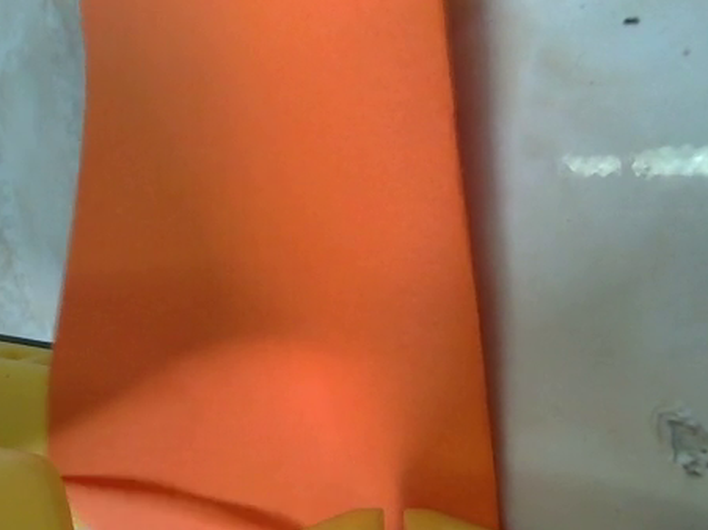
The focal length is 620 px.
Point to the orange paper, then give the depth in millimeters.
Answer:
(267, 204), 100 millimeters

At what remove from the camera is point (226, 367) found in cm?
11.4

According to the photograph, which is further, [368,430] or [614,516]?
[368,430]

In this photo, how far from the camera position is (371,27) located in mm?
80

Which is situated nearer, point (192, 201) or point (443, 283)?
point (443, 283)

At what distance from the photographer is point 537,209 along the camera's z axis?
0.068m

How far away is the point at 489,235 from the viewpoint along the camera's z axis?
0.073 m

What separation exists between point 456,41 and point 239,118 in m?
0.042

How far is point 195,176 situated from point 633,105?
7.7 cm

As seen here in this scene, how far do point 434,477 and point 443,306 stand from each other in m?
0.025

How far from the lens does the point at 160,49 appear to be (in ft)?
0.379

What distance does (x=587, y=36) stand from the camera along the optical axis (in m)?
0.061

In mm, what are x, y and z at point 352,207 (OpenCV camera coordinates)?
(0, -8, 87)

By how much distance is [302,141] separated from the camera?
0.304 feet

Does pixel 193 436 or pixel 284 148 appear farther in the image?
pixel 193 436

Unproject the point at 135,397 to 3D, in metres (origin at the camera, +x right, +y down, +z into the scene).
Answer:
(-0.044, 0.027, 0.125)

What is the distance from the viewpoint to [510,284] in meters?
0.072

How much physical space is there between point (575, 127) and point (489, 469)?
44 mm
